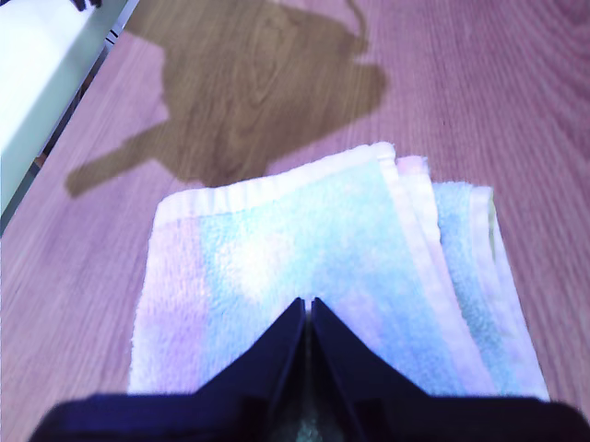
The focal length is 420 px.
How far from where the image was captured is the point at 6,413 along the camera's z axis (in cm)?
16.3

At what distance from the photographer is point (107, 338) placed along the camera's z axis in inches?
6.77

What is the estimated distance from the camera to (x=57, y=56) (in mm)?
292

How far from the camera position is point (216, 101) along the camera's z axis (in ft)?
0.77

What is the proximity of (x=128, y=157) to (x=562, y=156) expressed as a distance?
0.685ft

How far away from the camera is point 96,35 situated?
319mm

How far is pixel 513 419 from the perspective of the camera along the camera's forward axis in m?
0.05

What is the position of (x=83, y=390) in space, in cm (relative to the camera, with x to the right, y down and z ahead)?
(-8.4, 6.5, 16.2)

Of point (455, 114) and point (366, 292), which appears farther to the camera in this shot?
point (455, 114)

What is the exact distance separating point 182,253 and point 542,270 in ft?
0.43

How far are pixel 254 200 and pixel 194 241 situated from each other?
0.03 meters

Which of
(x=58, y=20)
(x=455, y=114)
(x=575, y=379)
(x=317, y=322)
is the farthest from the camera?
(x=58, y=20)

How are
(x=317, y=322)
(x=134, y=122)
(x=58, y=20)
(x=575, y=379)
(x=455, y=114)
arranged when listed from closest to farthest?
(x=317, y=322) → (x=575, y=379) → (x=455, y=114) → (x=134, y=122) → (x=58, y=20)

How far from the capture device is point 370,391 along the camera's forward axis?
0.257 ft

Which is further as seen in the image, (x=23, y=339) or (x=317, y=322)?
(x=23, y=339)

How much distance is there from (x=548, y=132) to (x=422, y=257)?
0.11 meters

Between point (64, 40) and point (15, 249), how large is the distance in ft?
0.58

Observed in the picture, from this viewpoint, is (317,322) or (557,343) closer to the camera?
(317,322)

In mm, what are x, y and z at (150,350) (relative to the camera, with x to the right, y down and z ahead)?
(-49, 42, 137)

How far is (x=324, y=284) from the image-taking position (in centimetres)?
13.6

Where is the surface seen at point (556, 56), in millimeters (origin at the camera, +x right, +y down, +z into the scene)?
(127, -83, 208)

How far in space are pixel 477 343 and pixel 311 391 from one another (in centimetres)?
4.8

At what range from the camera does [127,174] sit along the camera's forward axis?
0.716 ft
